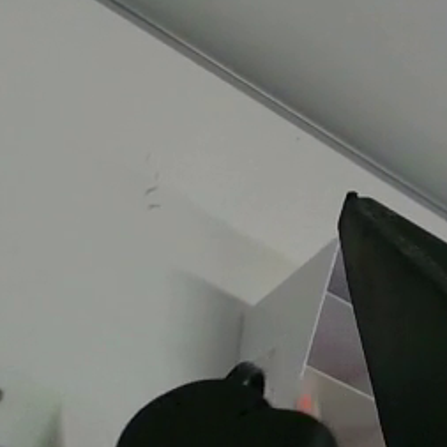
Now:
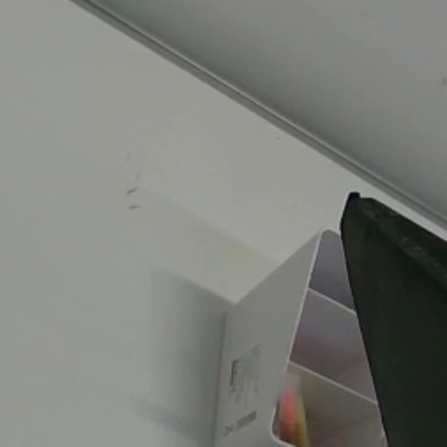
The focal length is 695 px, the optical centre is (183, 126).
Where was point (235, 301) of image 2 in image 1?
[253, 303]
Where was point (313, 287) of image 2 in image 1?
[332, 291]
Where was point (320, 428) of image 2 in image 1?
[339, 434]
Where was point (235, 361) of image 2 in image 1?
[252, 363]
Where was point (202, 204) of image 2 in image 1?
[221, 204]
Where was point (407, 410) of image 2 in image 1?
on the gripper
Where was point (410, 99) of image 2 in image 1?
[435, 102]
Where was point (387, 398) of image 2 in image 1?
on the gripper
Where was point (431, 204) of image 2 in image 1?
out of view
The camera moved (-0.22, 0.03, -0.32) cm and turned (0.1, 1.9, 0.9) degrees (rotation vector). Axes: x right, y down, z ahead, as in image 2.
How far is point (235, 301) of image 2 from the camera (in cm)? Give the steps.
In image 1: (253, 303)
Lens distortion: small
Without the rotation = (253, 303) rotated by (-0.1, -1.9, -0.9) degrees = (233, 303)
Parallax in x = 233 - 235 = -2 px, too small to triangulate
Depth by eye ≈ 61.2 cm
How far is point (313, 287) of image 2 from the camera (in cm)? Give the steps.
In image 1: (332, 291)
Lens distortion: small
Without the rotation = (332, 291) rotated by (-0.1, -1.9, -0.9) degrees = (311, 289)
Parallax in x = 311 - 313 = -2 px, too small to triangulate
Depth by eye ≈ 57.1 cm
